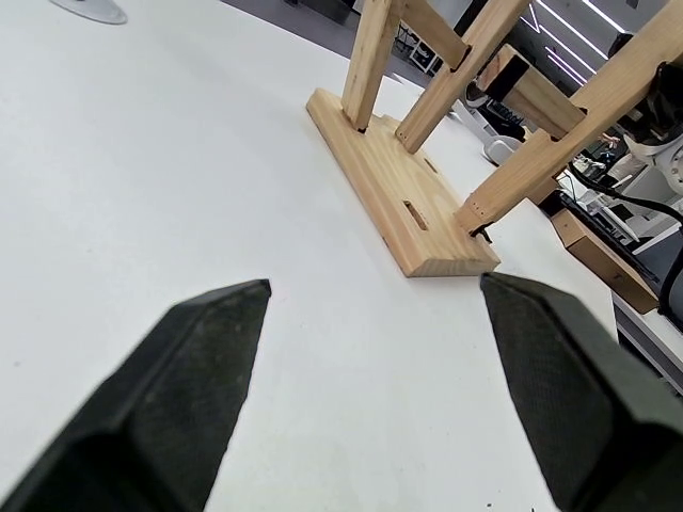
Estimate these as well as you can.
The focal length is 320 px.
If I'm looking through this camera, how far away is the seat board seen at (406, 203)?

Roughly 28.9 centimetres

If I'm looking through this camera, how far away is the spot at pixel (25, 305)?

Roughly 11.5 centimetres

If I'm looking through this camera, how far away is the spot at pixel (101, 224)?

Roughly 15.1 centimetres

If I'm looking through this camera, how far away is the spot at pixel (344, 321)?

Roughly 19.7 centimetres

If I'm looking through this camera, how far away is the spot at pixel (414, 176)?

Roughly 33.9 centimetres

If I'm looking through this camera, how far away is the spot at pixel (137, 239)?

Roughly 15.6 centimetres

